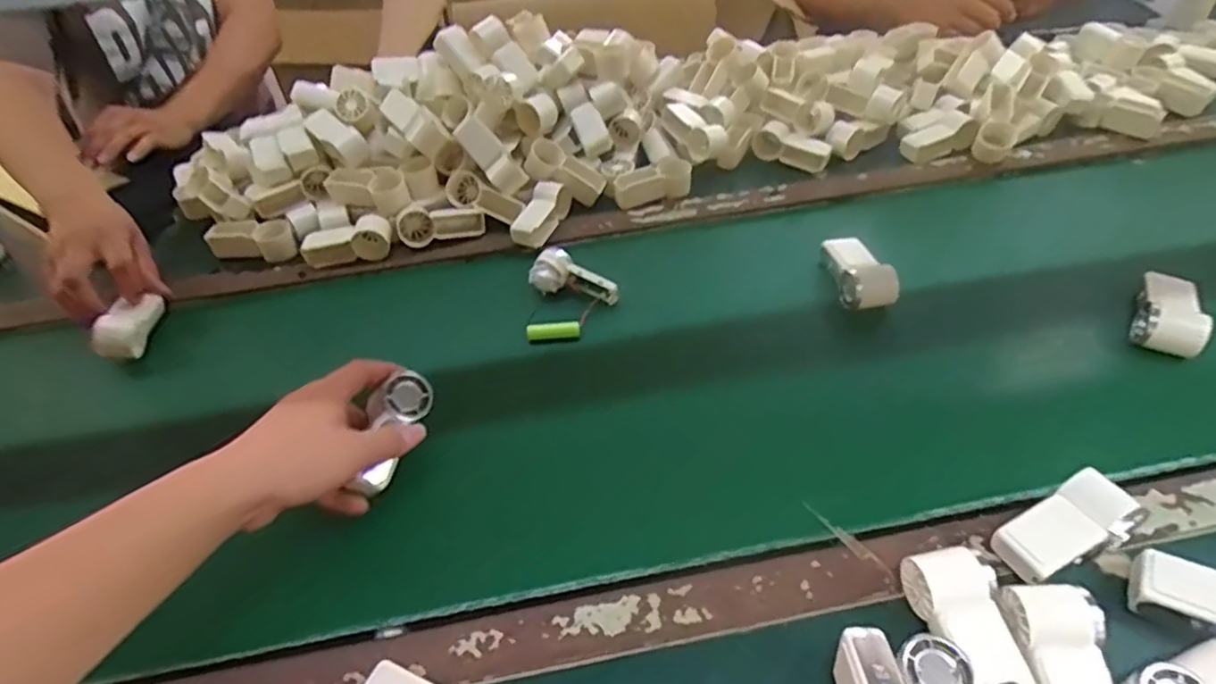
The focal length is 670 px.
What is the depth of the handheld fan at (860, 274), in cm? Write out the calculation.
Edge pixels: (828, 271), (896, 271)
Physical span ≈ 6.7 cm
Span in the image = 896 − 828 = 68 px
Depth = focal length × physical span / span in the image = 670 × 6.7 / 68 = 66.0 cm
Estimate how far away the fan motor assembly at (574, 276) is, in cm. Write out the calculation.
Edge pixels: (537, 255), (614, 305)
Physical span ≈ 9.3 cm
Span in the image = √((614 − 537)² + (305 − 255)²) = 92 px
Depth = focal length × physical span / span in the image = 670 × 9.3 / 92 = 67.7 cm
